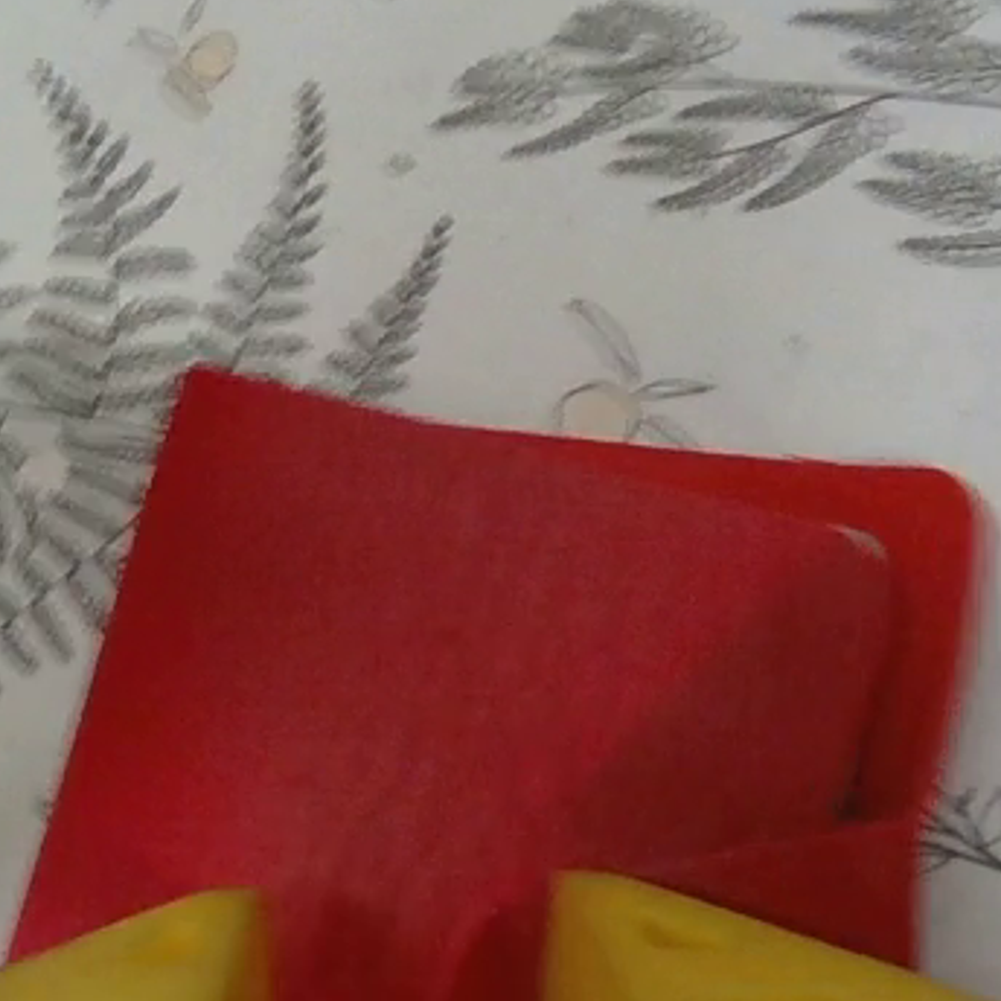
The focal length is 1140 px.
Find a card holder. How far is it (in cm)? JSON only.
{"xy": [484, 661], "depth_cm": 10.6}
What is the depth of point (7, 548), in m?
0.140
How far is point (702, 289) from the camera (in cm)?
12.0
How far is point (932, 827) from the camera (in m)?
0.100
